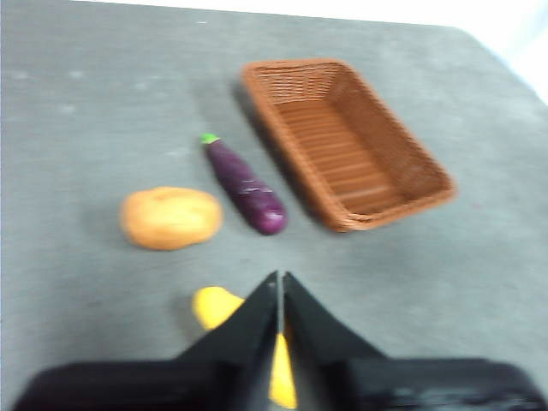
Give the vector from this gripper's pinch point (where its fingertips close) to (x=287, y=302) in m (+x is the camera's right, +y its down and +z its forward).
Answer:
(0.002, 0.000, -0.024)

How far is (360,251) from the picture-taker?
0.460m

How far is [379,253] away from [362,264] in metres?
0.032

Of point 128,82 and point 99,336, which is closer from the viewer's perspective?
point 99,336

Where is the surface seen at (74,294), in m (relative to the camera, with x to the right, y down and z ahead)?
(-0.177, 0.077, 0.338)

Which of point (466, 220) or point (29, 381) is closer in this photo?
point (29, 381)

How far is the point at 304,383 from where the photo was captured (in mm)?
89

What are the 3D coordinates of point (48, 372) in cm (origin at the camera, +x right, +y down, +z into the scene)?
(-3.3, 2.4, 5.6)

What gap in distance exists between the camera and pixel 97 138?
452 mm

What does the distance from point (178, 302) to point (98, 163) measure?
0.618 ft

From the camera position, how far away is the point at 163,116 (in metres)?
0.507

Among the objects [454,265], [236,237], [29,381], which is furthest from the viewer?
[454,265]

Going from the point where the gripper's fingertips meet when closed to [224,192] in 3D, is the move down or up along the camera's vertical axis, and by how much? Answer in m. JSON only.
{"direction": "up", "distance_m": 0.043}

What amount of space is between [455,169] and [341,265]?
0.302 metres

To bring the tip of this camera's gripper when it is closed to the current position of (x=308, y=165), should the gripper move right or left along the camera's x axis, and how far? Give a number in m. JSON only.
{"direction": "right", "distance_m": 0.032}

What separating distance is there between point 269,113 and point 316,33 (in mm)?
380

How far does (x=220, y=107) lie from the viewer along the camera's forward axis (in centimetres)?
55.1

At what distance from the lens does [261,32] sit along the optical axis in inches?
28.13

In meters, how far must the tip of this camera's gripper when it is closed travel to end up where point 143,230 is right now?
0.251

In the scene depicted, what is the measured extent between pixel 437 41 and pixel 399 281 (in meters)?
0.699

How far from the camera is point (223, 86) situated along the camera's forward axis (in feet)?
1.910

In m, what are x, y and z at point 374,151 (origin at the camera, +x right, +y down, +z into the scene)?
(0.137, -0.079, 0.567)

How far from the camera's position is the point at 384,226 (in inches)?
19.51

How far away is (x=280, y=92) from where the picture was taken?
1.889 ft

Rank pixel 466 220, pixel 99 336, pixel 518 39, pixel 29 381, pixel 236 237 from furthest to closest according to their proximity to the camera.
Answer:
1. pixel 518 39
2. pixel 466 220
3. pixel 236 237
4. pixel 99 336
5. pixel 29 381

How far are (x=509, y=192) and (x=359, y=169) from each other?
0.265m
